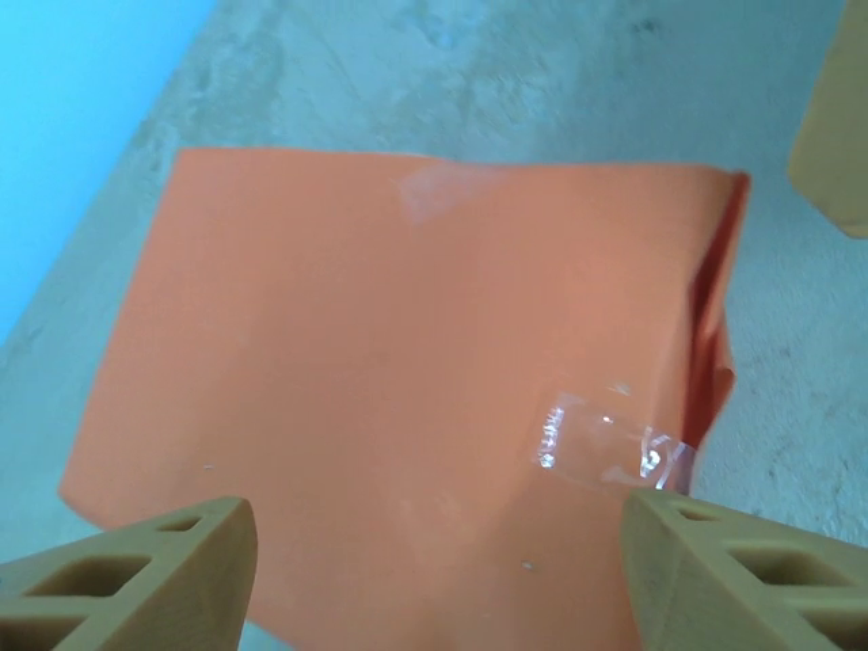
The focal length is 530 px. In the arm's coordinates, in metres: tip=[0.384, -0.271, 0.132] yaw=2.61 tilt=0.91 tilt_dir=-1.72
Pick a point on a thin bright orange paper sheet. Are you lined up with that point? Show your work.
Thin bright orange paper sheet: pixel (350, 331)
Going straight down, the gripper lands at: (498, 517)
Error right in the picture ≈ -0.044 m
Error up in the picture ≈ 0.052 m
Picture right, in the arm's axes = (cos(yaw), sin(yaw)) = (cos(2.61), sin(2.61)) = (-0.862, 0.507)
Picture up, in the arm's axes = (-sin(yaw), cos(yaw)) = (-0.507, -0.862)
Move = error right × picture right + error up × picture up = -0.044 × (-0.862, 0.507) + 0.052 × (-0.507, -0.862) = (0.012, -0.067) m
Target = tip + move = (0.384, -0.271) + (0.012, -0.067) = (0.396, -0.338) m
Distance to move = √(0.012² + (-0.067)²) = 0.068 m
Lined up (within 0.02 m)? 0.068 ≥ 0.02, so no
